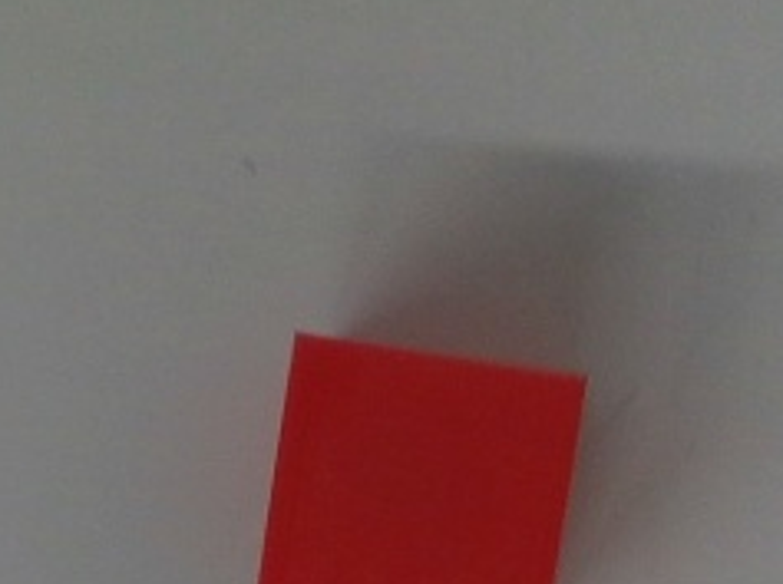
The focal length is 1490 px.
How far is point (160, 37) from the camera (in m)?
0.30
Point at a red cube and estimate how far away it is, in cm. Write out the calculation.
Position in the image: (411, 499)
Opposite edges: (271, 477), (565, 521)
Size in pixels = √((565 − 271)² + (521 − 477)²) = 297 px
True size ≈ 5.0 cm
Distance = focal length × true size ÷ size in pixels = 1490 × 5.0 ÷ 297 = 25.1 cm
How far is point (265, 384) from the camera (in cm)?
30.1
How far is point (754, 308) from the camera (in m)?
0.29
